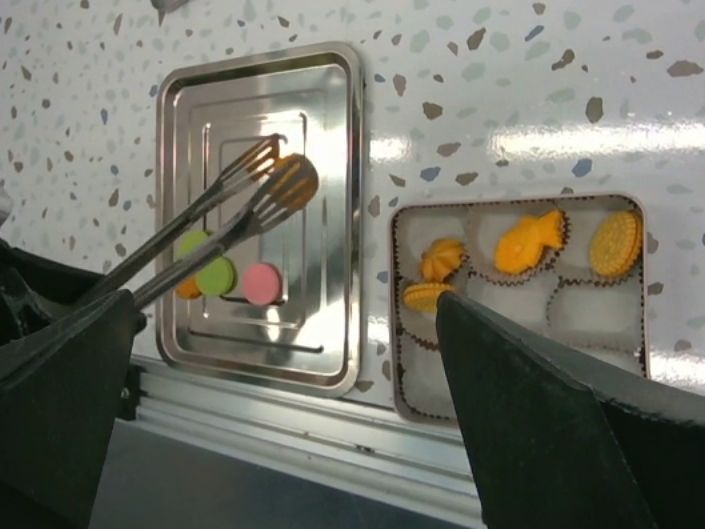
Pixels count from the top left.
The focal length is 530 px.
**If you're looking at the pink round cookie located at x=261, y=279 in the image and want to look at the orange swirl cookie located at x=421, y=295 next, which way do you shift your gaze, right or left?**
right

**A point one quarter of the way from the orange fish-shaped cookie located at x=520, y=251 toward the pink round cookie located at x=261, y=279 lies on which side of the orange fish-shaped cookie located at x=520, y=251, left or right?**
left

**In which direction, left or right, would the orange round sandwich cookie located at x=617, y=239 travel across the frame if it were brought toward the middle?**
left

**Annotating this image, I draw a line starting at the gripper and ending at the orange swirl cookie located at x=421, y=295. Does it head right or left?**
right

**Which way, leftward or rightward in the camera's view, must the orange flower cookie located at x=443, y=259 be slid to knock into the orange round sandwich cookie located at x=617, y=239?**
rightward

